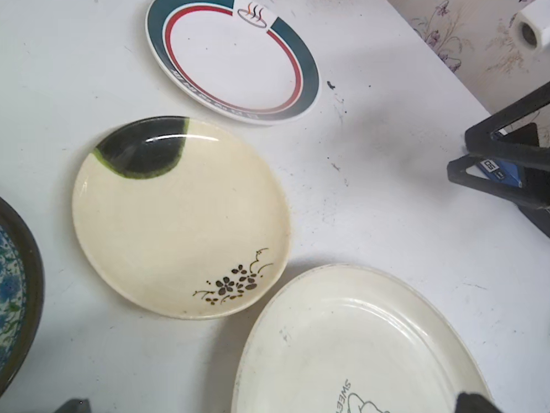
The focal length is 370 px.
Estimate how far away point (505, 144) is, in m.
0.237
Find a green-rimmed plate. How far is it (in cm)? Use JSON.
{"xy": [229, 51], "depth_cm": 39.2}
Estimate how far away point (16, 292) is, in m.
0.201
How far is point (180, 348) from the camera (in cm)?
22.9
